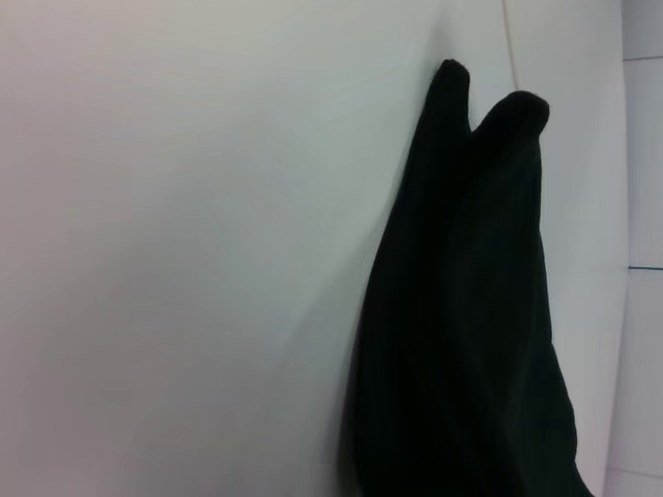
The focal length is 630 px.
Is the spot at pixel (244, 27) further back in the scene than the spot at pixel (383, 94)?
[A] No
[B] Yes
[A]
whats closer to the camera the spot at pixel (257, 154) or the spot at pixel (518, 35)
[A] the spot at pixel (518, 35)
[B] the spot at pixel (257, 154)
[B]
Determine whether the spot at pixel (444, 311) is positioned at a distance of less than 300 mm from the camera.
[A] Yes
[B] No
[A]
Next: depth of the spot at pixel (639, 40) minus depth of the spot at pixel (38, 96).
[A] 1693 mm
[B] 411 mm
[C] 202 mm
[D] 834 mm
[D]
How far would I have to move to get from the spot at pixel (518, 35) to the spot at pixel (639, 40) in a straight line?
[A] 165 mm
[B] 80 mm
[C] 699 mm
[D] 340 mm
[C]
